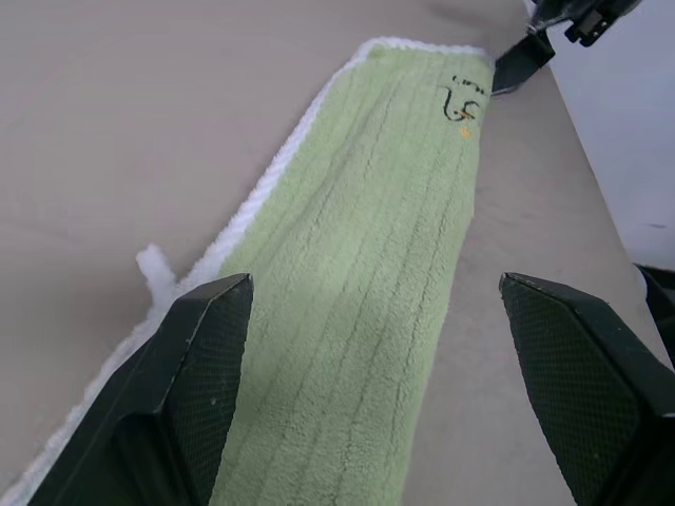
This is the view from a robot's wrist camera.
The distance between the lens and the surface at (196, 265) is 0.175 metres.
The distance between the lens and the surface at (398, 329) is 0.169 metres.
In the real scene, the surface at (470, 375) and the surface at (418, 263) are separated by 0.054 metres, point to point.
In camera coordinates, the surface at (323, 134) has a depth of 0.234 metres.
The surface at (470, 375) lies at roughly 0.167 metres from the camera.
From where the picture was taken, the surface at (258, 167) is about 0.218 metres away.
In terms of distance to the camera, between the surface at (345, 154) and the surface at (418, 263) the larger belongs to the surface at (345, 154).
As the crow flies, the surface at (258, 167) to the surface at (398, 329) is 0.112 metres.
